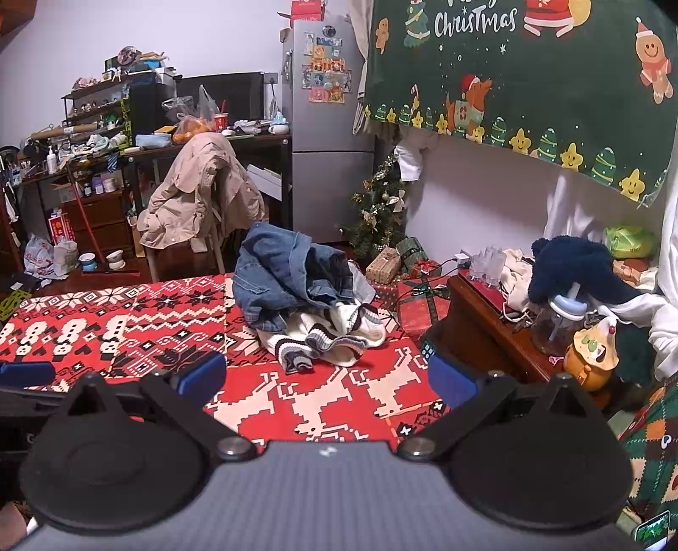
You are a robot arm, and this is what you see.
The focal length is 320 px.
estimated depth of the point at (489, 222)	4 feet.
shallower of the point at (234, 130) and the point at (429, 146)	The point at (429, 146).
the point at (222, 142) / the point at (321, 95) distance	2 feet.
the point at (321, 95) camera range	5 feet.
